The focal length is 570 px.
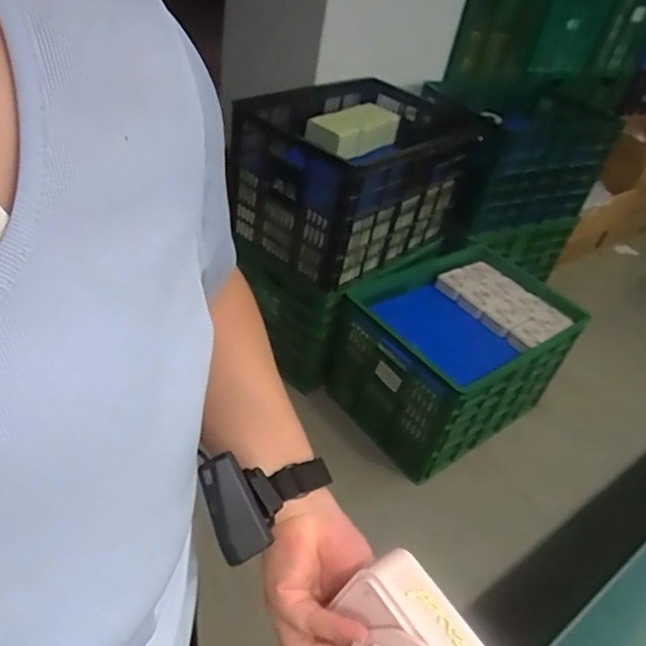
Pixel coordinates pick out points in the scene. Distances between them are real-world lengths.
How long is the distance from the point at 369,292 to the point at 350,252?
0.214 meters

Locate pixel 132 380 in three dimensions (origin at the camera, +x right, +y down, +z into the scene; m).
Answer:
(-0.080, 0.024, 0.239)

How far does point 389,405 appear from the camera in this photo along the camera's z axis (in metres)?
1.625

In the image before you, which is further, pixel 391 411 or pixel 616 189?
pixel 616 189

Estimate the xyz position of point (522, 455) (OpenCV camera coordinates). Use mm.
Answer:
(633, 419, 1807)

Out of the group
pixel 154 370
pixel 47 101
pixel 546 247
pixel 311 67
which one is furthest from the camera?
pixel 546 247

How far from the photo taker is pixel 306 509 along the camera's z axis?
427 millimetres

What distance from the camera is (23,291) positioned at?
199 mm

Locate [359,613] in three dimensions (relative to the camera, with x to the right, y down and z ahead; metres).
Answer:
(0.025, 0.199, 0.390)

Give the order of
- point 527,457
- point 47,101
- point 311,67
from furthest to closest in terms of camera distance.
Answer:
point 311,67 → point 527,457 → point 47,101

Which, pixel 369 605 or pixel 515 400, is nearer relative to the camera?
pixel 369 605

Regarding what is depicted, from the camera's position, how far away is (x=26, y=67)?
19.1 cm

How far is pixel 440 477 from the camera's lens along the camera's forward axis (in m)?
1.853

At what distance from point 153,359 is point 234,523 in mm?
183

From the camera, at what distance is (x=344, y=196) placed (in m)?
1.411

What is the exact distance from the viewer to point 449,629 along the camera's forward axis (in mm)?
375

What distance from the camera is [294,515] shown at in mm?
421

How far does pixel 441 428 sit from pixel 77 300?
4.532 feet

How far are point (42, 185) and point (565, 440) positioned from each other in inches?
74.56

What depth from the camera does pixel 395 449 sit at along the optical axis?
5.374ft

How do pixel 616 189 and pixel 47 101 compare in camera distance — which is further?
pixel 616 189

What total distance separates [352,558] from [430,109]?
5.651ft

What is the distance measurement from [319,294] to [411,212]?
1.203 feet
